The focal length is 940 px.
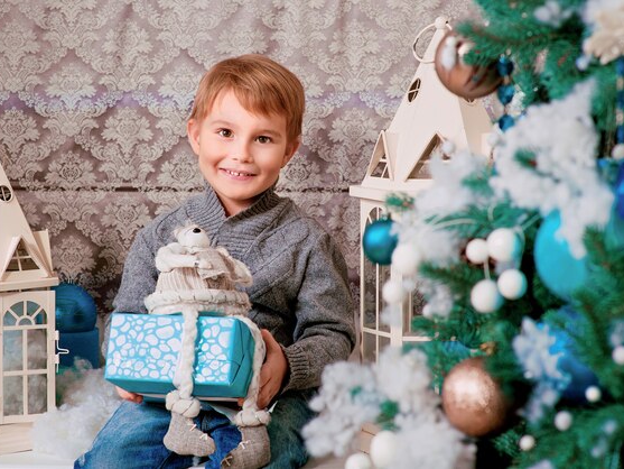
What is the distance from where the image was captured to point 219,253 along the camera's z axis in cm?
159

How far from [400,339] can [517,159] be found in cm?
87

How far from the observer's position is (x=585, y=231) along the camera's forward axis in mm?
992

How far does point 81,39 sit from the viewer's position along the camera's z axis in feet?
7.52

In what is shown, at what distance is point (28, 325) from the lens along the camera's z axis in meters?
1.89

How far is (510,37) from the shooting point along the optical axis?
1073 millimetres

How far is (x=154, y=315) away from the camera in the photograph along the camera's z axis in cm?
155

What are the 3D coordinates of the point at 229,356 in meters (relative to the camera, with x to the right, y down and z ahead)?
(-0.13, 0.19, 1.50)

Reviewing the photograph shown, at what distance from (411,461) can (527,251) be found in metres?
0.30

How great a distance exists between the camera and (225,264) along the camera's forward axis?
1585mm

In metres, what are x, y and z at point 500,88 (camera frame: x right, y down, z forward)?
(0.24, -0.19, 1.21)

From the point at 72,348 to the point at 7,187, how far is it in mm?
446

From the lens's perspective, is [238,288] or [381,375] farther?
[238,288]

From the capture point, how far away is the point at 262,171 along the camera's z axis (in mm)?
1905

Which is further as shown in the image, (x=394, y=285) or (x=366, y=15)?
(x=366, y=15)

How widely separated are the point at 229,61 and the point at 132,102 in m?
0.45

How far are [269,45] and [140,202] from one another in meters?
0.50

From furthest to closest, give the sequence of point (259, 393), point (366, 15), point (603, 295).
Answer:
point (366, 15)
point (259, 393)
point (603, 295)

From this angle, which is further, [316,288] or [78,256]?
[78,256]

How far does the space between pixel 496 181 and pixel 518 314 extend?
0.19m

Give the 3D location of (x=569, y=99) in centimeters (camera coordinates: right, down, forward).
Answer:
(28, -15, 104)

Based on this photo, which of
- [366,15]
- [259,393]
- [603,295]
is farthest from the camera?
[366,15]

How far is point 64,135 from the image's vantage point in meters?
2.30
